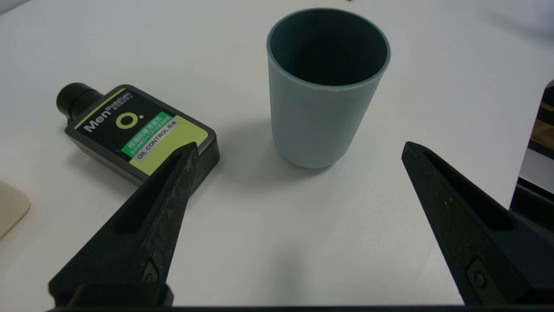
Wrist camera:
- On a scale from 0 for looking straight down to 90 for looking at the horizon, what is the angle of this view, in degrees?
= 30
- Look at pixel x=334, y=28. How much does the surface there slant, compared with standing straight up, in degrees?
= 5
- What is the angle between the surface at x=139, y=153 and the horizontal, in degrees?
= 4
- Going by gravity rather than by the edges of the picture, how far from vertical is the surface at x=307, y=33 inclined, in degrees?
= 6
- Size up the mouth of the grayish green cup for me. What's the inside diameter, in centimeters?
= 7.3
